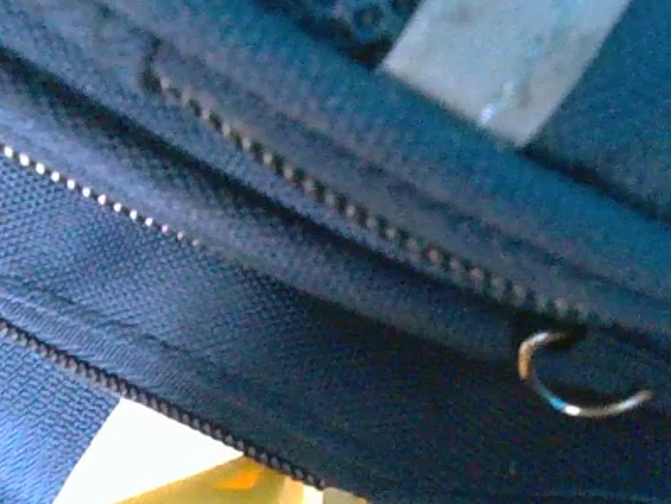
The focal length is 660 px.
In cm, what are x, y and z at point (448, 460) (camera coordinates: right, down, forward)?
(1.3, 2.3, 7.3)

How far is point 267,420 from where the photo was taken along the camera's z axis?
0.08 m

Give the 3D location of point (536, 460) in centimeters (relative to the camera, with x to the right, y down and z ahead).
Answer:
(2.1, 2.2, 7.0)

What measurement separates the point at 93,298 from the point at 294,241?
0.03 meters

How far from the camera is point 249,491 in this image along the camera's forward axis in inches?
3.09

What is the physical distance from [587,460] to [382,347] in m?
0.02

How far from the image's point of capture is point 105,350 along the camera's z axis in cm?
8.3

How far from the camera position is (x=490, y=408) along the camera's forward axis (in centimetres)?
7.1

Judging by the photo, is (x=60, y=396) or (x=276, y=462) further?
(x=60, y=396)

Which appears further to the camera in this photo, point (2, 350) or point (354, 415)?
point (2, 350)

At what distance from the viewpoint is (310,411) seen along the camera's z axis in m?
0.08

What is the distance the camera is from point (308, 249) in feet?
0.21

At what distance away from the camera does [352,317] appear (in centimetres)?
7.4

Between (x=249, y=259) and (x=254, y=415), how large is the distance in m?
0.02

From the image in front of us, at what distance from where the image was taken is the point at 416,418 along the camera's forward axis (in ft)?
0.24
